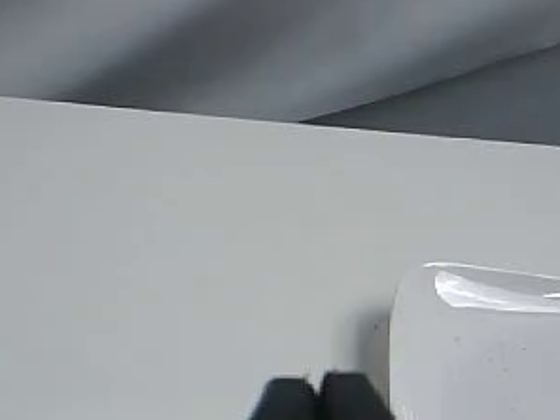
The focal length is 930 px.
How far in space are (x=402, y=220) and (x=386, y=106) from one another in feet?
1.058

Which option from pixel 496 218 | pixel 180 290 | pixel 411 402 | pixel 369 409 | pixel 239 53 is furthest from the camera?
pixel 239 53

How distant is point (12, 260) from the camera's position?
1.671 feet

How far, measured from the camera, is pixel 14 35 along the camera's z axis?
0.806m

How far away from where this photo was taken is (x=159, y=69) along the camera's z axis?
832mm

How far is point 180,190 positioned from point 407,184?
149 mm

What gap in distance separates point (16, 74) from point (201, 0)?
0.585 ft

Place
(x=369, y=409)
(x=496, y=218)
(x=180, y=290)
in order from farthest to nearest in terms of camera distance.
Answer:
(x=496, y=218) → (x=180, y=290) → (x=369, y=409)

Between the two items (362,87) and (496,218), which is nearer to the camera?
(496,218)

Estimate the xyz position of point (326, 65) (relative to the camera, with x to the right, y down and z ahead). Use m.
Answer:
(0.042, -0.130, 0.839)

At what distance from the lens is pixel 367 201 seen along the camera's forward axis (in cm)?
58.9

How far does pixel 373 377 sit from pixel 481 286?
3.52 inches

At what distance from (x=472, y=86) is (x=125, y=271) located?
47.0cm

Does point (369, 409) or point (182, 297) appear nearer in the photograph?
point (369, 409)

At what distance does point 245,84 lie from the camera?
84.6 cm

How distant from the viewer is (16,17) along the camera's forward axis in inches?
31.35

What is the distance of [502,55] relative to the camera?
84.4 cm

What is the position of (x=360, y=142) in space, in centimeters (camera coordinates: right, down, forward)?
(5.8, -4.8, 66.5)

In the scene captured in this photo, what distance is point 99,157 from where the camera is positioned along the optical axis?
24.47 inches

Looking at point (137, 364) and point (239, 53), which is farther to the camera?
point (239, 53)

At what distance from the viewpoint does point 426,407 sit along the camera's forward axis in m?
0.418

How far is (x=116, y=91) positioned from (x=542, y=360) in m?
0.512

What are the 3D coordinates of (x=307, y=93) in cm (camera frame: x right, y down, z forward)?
(2.5, -10.7, 85.6)
